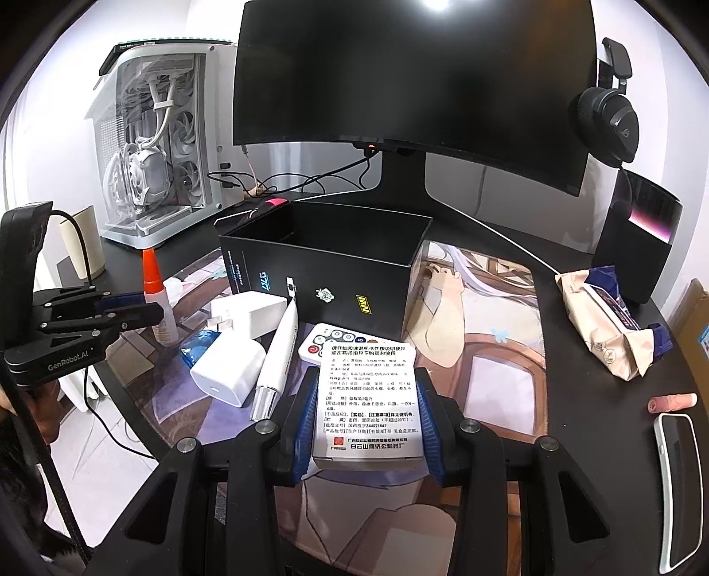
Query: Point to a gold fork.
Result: This image doesn't seem to have a gold fork in it.
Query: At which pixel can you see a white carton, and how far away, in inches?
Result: column 368, row 401, 4in
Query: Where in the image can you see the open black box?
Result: column 326, row 262
